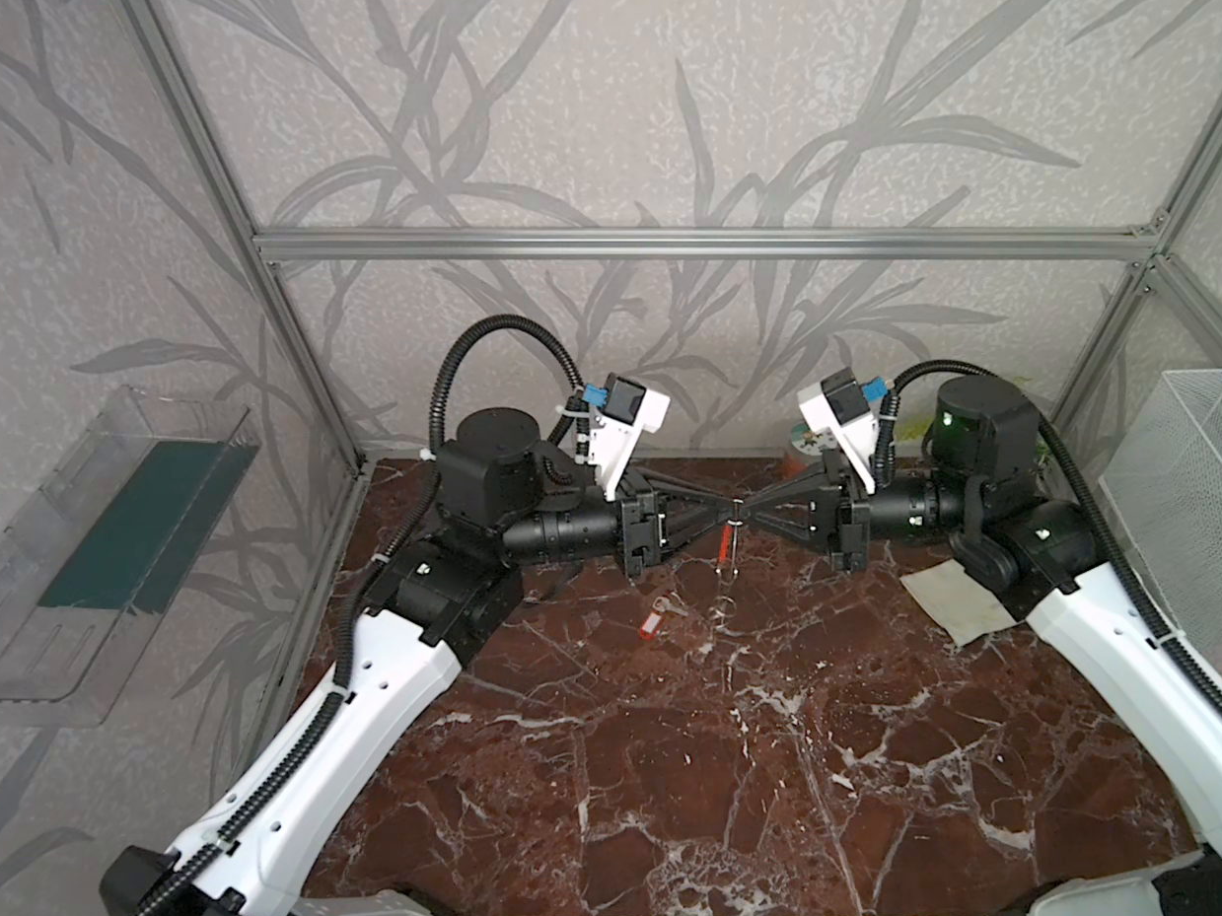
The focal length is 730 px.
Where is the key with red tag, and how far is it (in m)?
(661, 606), 1.050 m
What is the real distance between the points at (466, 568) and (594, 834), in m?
0.483
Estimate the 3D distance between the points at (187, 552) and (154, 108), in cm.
51.2
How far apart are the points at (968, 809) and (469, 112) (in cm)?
101.9
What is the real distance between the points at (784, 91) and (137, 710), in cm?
100.9
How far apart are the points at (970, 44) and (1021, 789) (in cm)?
86.8
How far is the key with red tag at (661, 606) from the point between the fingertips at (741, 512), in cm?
46.3
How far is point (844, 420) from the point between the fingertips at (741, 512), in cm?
11.7
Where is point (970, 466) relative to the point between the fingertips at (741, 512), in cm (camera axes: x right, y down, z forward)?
16.3, -3.3, -7.5
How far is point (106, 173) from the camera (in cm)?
74.7
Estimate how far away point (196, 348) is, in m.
0.895
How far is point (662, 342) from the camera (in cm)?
112.3
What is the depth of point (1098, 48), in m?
0.819
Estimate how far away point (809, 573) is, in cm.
109.1
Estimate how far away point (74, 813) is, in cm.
70.9
